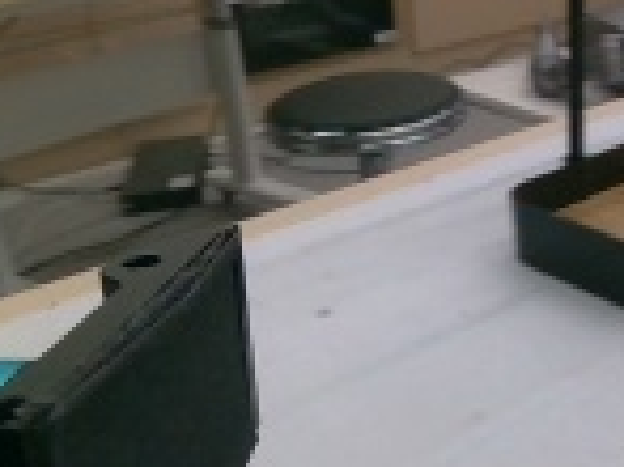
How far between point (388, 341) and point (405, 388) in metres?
0.03

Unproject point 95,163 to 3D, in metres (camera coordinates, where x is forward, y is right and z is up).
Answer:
(2.711, -0.564, 0.191)

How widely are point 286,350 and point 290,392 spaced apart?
1.18 inches

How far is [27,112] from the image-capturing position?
74.73 inches

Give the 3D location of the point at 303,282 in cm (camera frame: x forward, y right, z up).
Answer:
(41.7, -0.2, -2.1)

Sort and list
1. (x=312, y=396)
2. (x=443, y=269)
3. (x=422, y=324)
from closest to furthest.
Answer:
(x=312, y=396) < (x=422, y=324) < (x=443, y=269)

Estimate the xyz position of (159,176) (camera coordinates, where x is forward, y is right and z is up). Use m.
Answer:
(2.427, -0.359, 0.142)

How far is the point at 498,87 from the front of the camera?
2843mm

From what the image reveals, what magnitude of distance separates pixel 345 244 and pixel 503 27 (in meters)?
2.92

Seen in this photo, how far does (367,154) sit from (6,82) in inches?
29.05

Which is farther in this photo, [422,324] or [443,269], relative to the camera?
[443,269]

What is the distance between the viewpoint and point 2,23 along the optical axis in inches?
98.84

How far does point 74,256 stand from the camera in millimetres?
2160

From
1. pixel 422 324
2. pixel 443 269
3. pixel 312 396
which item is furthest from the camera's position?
pixel 443 269

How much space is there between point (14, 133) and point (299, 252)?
1557mm

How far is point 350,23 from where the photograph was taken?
301.4 centimetres

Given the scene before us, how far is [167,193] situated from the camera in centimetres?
234.2

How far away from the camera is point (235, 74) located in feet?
6.93

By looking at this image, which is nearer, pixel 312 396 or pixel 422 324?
pixel 312 396

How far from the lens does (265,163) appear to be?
2.35 metres

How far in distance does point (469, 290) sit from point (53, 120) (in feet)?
5.47

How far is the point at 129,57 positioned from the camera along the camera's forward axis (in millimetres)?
2007
